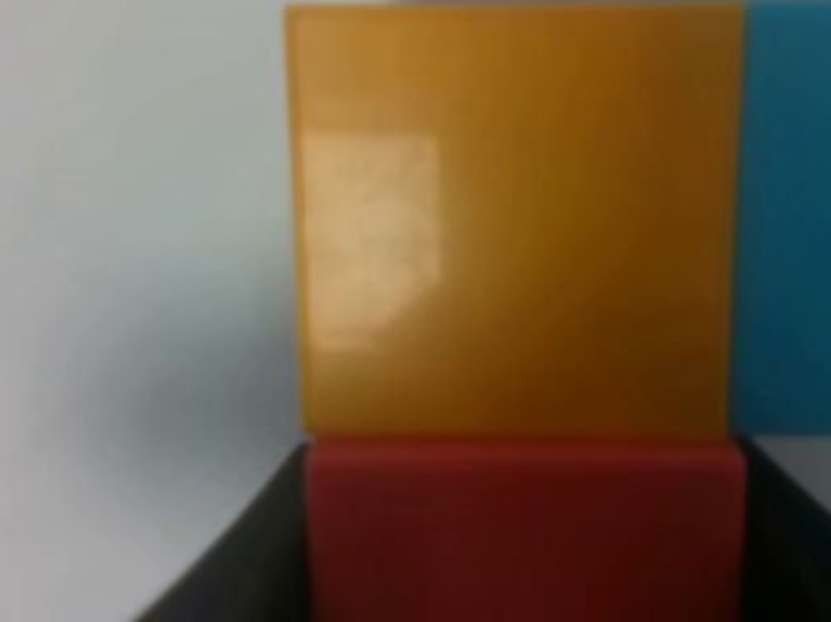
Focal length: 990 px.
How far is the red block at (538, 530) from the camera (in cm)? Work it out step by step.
Physical span ≈ 4.9 cm
Opposite edges: (308, 530), (742, 530)
Apparent span = 742 - 308 = 434 px
Depth = focal length · physical span / apparent span = 990 · 4.9 / 434 = 11.2 cm
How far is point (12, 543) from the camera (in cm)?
16.9
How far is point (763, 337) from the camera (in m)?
0.115
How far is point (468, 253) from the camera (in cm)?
11.0
